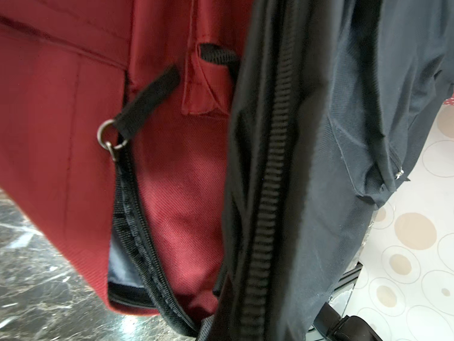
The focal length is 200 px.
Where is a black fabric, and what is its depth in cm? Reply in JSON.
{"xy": [128, 121], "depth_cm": 9.1}
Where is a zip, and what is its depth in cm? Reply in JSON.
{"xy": [255, 288], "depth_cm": 7.3}
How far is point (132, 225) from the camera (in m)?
0.114
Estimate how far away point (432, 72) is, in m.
0.219
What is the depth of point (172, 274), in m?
0.139
